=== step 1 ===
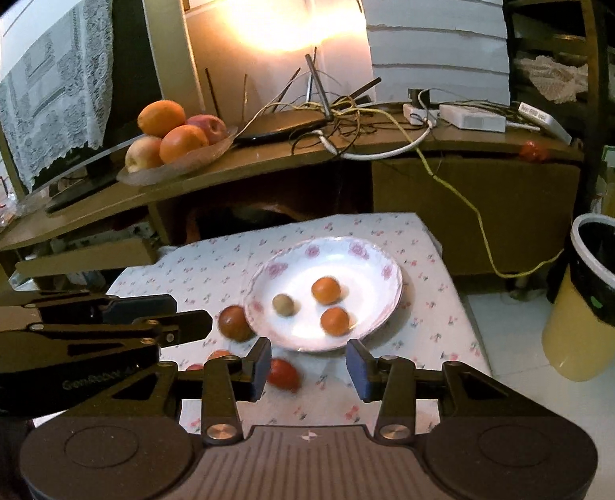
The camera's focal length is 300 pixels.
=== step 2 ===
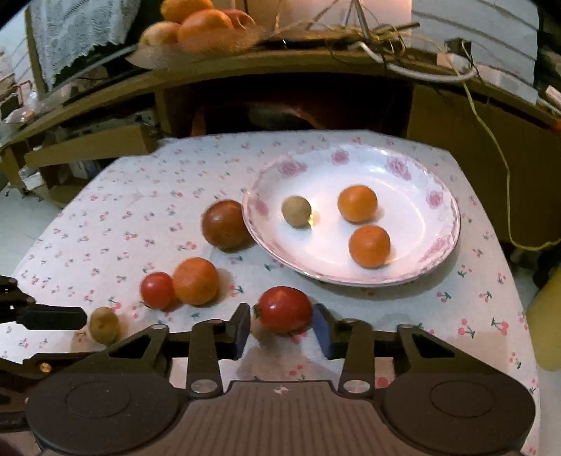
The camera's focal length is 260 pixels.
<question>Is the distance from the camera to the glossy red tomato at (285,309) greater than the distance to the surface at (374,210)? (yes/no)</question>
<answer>No.</answer>
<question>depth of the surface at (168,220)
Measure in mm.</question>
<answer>255 mm from the camera.</answer>
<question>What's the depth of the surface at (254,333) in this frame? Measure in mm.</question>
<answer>Estimated at 165 mm.</answer>
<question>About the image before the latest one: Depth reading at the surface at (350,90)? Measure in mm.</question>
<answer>698 mm.</answer>
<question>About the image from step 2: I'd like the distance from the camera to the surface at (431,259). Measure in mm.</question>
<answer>The camera is 155 mm from the surface at (431,259).</answer>
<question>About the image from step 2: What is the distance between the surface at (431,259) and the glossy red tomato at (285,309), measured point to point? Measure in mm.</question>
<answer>That's roughly 104 mm.</answer>
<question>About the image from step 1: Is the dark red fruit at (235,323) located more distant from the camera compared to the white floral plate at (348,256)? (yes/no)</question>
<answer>No.</answer>
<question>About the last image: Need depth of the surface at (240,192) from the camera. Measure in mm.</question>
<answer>The camera is 274 mm from the surface at (240,192).</answer>
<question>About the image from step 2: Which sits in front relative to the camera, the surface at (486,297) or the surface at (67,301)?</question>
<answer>The surface at (486,297) is in front.</answer>
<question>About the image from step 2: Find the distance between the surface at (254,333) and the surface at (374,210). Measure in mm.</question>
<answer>Best guess: 134 mm.</answer>
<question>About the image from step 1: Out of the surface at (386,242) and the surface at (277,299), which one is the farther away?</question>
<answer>The surface at (386,242) is more distant.</answer>
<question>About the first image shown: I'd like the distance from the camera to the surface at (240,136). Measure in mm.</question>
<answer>It's about 548 mm away.</answer>
